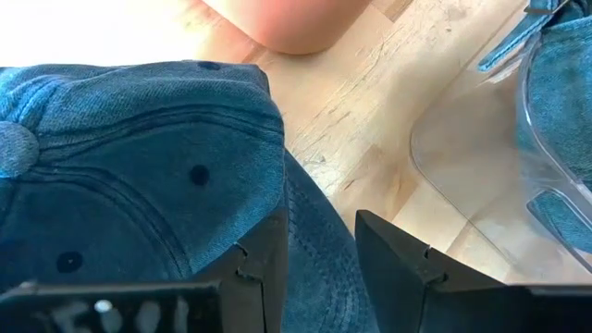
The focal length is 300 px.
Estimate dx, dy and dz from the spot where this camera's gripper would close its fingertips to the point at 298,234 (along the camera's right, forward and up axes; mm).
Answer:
(-10, 68, -19)

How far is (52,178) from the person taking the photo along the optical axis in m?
0.107

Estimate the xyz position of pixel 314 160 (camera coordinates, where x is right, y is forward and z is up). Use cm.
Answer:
(1.2, 21.4, 0.7)

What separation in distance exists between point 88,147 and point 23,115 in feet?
0.066

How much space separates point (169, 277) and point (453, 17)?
0.277 m

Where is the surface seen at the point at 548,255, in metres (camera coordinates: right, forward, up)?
(0.201, 0.238, -0.069)

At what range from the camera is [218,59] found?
20.7cm

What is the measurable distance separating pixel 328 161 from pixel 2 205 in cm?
16.9

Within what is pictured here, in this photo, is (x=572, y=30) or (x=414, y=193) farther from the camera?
(x=414, y=193)

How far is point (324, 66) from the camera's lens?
0.723ft

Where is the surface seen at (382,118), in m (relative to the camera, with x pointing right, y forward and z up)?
(0.063, 0.226, 0.038)

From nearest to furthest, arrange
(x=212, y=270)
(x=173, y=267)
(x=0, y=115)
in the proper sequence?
(x=212, y=270)
(x=0, y=115)
(x=173, y=267)

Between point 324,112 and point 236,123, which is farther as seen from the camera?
point 324,112

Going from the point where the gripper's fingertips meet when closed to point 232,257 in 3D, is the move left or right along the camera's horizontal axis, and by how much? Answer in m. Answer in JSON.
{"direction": "left", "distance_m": 0.025}

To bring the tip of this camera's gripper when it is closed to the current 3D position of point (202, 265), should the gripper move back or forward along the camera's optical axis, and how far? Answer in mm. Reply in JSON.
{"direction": "forward", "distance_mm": 32}

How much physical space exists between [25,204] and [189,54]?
0.136 m

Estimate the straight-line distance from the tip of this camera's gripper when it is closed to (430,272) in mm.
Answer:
50

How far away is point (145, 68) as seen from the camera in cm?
11.5

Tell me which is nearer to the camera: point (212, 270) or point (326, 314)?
point (212, 270)

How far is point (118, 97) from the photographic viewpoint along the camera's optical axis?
0.105 metres

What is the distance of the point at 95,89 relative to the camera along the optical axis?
104mm

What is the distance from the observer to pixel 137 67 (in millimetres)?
115

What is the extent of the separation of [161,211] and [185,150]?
31 millimetres

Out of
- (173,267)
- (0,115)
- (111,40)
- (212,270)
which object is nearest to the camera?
(212,270)

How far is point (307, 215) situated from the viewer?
18.4cm

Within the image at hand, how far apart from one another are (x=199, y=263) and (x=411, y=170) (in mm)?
163

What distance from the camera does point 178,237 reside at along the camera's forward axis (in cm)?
14.1
